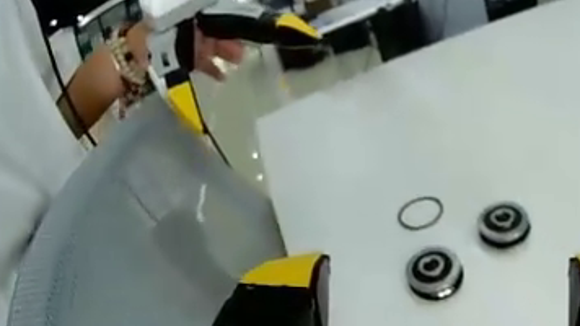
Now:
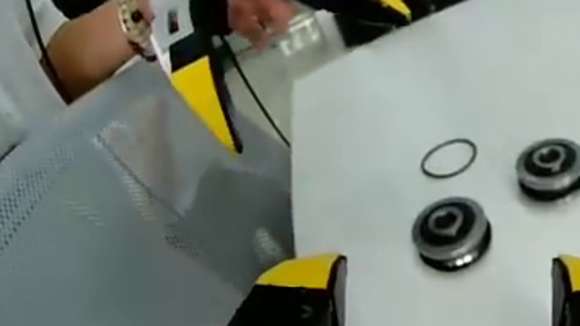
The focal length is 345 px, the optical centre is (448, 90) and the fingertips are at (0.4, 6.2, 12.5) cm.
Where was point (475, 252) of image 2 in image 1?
[453, 287]
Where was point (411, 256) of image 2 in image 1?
[402, 288]
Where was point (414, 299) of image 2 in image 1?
[406, 322]
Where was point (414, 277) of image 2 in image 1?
[405, 304]
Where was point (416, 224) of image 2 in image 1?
[407, 266]
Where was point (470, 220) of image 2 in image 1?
[449, 265]
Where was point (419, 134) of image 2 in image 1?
[389, 188]
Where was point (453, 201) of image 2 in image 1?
[434, 250]
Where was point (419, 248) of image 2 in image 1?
[410, 283]
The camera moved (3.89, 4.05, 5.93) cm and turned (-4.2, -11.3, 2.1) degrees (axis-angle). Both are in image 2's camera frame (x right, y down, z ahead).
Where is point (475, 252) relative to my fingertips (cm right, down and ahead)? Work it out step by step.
Same point in image 1: (453, 287)
Lens distortion: large, but it has little effect on this depth
Corrected for the turn = (453, 287) rotated by (4.2, 11.3, -2.1) degrees = (527, 257)
Disparity in x = 527 - 475 = 52 px
Pixels from centre = 527 - 448 = 79 px
Depth = (focal length × move right - pixels from centre × move ahead) / disparity = (345 × 3.89 - 79 × 5.93) / 52 = (1342.05 - 468.47) / 52 = 873.58 / 52 = 16.8 cm
Right of the camera ≈ 1.4 cm
Down from the camera ≈ 8.6 cm
Offset = (right, down, depth) - fingertips = (1.4, 8.6, 16.8) - (0.4, 6.2, 12.5) = (1.0, 2.4, 4.3) cm
Between the fingers? no
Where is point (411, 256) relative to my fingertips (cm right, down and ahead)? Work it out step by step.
Same point in image 1: (402, 288)
Lens distortion: large, but it has little effect on this depth
Corrected for the turn = (402, 288) rotated by (4.2, 11.3, -2.1) degrees = (477, 255)
Disparity in x = 477 - 411 = 66 px
Pixels from centre = 477 - 448 = 29 px
Depth = (focal length × move right - pixels from centre × move ahead) / disparity = (345 × 3.89 - 29 × 5.93) / 66 = (1342.05 - 171.97) / 66 = 1170.08 / 66 = 17.7 cm
Right of the camera ≈ -2.1 cm
Down from the camera ≈ 9.3 cm
Offset = (right, down, depth) - fingertips = (-2.1, 9.3, 17.7) - (0.4, 6.2, 12.5) = (-2.5, 3.1, 5.2) cm
Between the fingers? no
